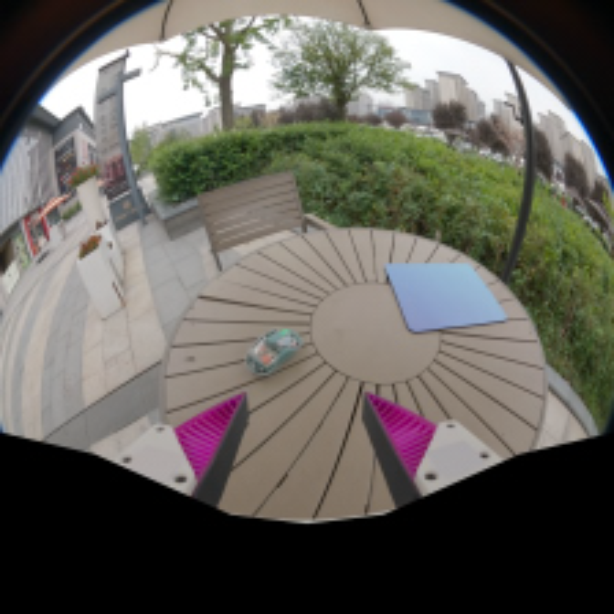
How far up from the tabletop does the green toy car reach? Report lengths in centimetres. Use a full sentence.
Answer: The green toy car stands 3.2 cm high.
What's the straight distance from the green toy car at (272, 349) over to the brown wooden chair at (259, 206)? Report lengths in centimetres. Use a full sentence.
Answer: The vector from the green toy car at (272, 349) to the brown wooden chair at (259, 206) has a length of 88.8 cm.
